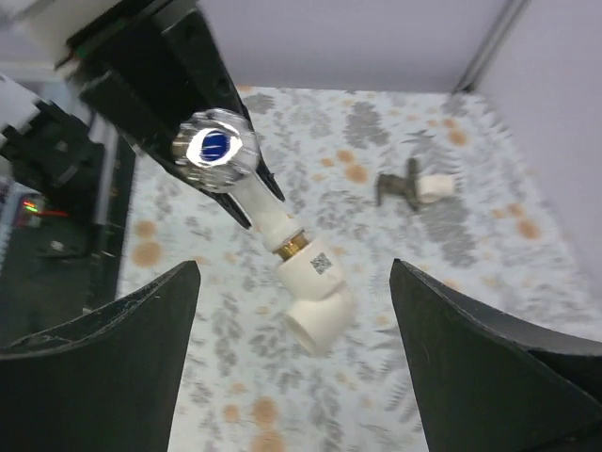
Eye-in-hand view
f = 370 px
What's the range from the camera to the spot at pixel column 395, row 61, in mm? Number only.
774
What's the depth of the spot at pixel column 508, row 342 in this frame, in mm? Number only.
71
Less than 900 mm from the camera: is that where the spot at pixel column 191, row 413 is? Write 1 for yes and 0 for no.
1
